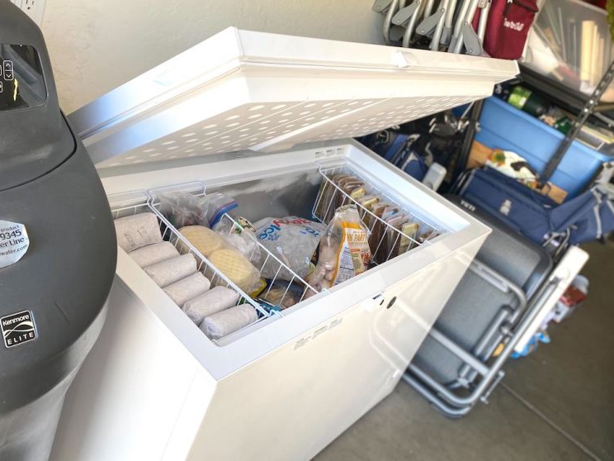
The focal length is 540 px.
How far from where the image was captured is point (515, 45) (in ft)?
6.65

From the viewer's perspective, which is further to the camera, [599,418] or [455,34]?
[599,418]

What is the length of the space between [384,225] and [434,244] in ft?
0.70

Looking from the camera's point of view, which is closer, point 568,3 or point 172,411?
point 172,411

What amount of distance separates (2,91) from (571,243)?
7.05ft

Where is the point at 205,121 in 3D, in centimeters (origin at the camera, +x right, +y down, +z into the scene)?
(-17, -18, 91)

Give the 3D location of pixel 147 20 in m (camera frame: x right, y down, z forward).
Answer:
(-0.38, -0.50, 1.28)

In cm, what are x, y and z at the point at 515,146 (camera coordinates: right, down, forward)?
(92, -37, 244)

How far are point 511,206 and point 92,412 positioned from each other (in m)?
1.80

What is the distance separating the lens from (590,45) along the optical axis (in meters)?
2.28

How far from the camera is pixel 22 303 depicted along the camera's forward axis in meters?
0.61

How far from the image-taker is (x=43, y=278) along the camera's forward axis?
2.08 feet

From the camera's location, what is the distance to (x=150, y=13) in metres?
1.28

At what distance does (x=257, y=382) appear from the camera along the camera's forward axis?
3.27ft

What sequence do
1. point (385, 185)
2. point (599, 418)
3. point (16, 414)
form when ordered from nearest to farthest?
1. point (16, 414)
2. point (385, 185)
3. point (599, 418)

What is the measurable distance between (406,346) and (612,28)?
151 cm

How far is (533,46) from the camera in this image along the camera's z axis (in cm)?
230

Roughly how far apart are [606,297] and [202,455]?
3.60 meters

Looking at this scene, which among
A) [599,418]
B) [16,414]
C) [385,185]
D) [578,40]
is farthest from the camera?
[599,418]

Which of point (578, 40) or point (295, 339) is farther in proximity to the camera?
point (578, 40)

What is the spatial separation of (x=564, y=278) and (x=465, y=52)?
932 mm

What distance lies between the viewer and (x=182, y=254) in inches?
45.8

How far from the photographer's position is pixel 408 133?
236 centimetres
